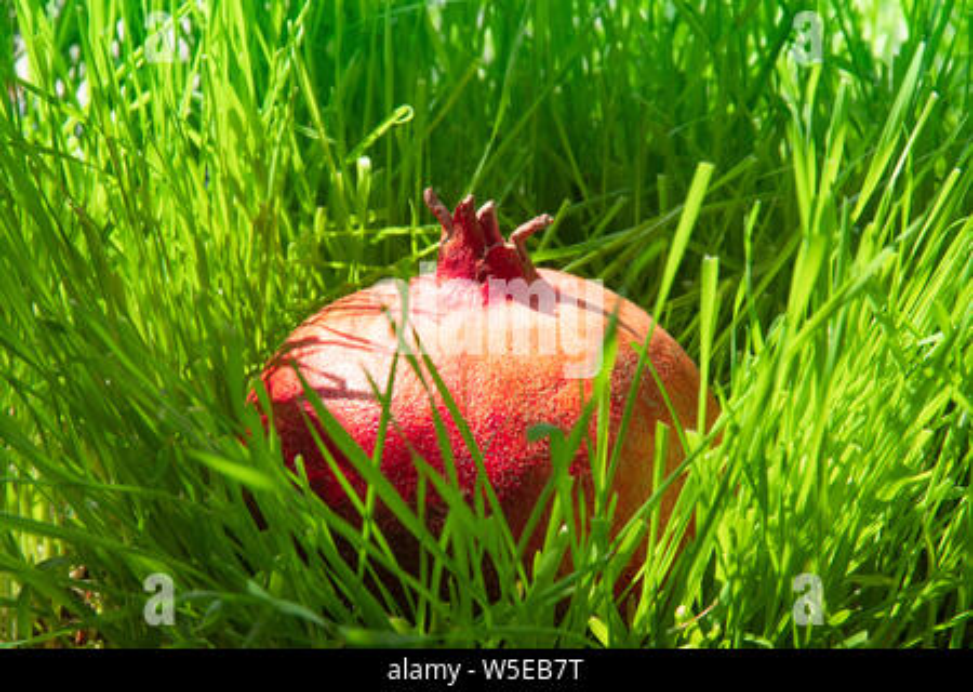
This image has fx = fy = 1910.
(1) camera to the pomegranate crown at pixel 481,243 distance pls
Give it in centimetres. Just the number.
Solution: 40.8
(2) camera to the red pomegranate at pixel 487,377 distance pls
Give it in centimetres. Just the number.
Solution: 38.5
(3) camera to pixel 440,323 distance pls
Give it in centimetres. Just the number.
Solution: 39.6
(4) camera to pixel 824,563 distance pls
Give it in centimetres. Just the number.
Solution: 37.2
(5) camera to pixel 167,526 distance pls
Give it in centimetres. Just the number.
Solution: 38.7
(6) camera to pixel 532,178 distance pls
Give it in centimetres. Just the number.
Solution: 53.7
